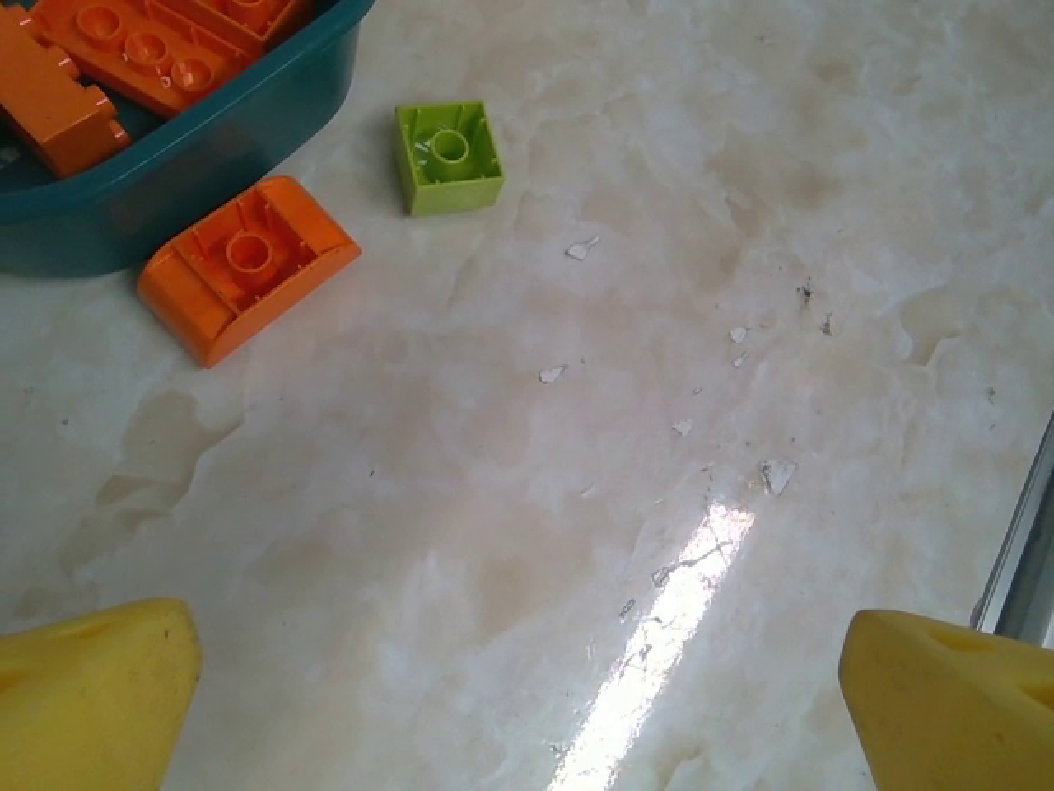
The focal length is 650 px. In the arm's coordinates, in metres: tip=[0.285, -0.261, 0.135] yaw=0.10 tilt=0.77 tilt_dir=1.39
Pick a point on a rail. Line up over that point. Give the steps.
Rail: pixel (1030, 546)
Where the gripper would land: (420, 610)
Error right in the picture ≈ 0.260 m
Error up in the picture ≈ 0.025 m
Picture right, in the arm's axes = (cos(yaw), sin(yaw)) = (cos(0.10), sin(0.10)) = (0.995, 0.100)
Picture up, in the arm's axes = (-sin(yaw), cos(yaw)) = (-0.100, 0.995)
Move = error right × picture right + error up × picture up = 0.260 × (0.995, 0.100) + 0.025 × (-0.100, 0.995) = (0.256, 0.051) m
New position = tip + move = (0.285, -0.261) + (0.256, 0.051) = (0.541, -0.210) m
Distance to move = √(0.256² + 0.051²) = 0.261 m
Already lined up (within 0.02 m)? 0.261 ≥ 0.02, so no
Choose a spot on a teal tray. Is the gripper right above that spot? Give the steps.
Teal tray: pixel (183, 188)
Where the gripper would land: (420, 610)
Error right in the picture ≈ -0.076 m
Error up in the picture ≈ 0.111 m
Picture right, in the arm's axes = (cos(yaw), sin(yaw)) = (cos(0.10), sin(0.10)) = (0.995, 0.100)
Picture up, in the arm's axes = (-sin(yaw), cos(yaw)) = (-0.100, 0.995)
Move = error right × picture right + error up × picture up = -0.076 × (0.995, 0.100) + 0.111 × (-0.100, 0.995) = (-0.087, 0.103) m
New position = tip + move = (0.285, -0.261) + (-0.087, 0.103) = (0.198, -0.158) m
Distance to move = √((-0.087)² + 0.103²) = 0.135 m
Lined up (within 0.02 m)? 0.135 ≥ 0.02, so no
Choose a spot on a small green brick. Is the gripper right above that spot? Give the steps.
Small green brick: pixel (448, 157)
Where the gripper would land: (420, 610)
Error right in the picture ≈ 0.000 m
Error up in the picture ≈ 0.154 m
Picture right, in the arm's axes = (cos(yaw), sin(yaw)) = (cos(0.10), sin(0.10)) = (0.995, 0.100)
Picture up, in the arm's axes = (-sin(yaw), cos(yaw)) = (-0.100, 0.995)
Move = error right × picture right + error up × picture up = 0.000 × (0.995, 0.100) + 0.154 × (-0.100, 0.995) = (-0.015, 0.153) m
New position = tip + move = (0.285, -0.261) + (-0.015, 0.153) = (0.270, -0.108) m
Distance to move = √((-0.015)² + 0.153²) = 0.154 m
Lined up (within 0.02 m)? 0.154 ≥ 0.02, so no
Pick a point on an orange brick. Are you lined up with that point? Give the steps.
Orange brick: pixel (249, 266)
Where the gripper would land: (420, 610)
Error right in the picture ≈ -0.060 m
Error up in the picture ≈ 0.101 m
Picture right, in the arm's axes = (cos(yaw), sin(yaw)) = (cos(0.10), sin(0.10)) = (0.995, 0.100)
Picture up, in the arm's axes = (-sin(yaw), cos(yaw)) = (-0.100, 0.995)
Move = error right × picture right + error up × picture up = -0.060 × (0.995, 0.100) + 0.101 × (-0.100, 0.995) = (-0.070, 0.094) m
New position = tip + move = (0.285, -0.261) + (-0.070, 0.094) = (0.215, -0.167) m
Distance to move = √((-0.070)² + 0.094²) = 0.117 m
Lined up (within 0.02 m)? 0.117 ≥ 0.02, so no
